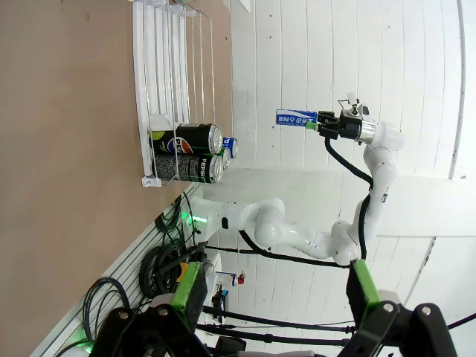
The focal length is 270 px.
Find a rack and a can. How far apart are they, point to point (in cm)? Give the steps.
Rack: at (174, 76), depth ≈ 57.8 cm
Can: at (194, 137), depth ≈ 47.3 cm
Difference across the image ≈ 17.9 cm
Depth difference = 57.8 - 47.3 = 10.5 cm
Total distance = sqrt(difference across the image^2 + depth difference^2) = sqrt(17.9^2 + 10.5^2) = 20.8 cm
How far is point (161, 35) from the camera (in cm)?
49.3
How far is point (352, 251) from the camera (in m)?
0.924
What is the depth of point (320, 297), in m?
2.290
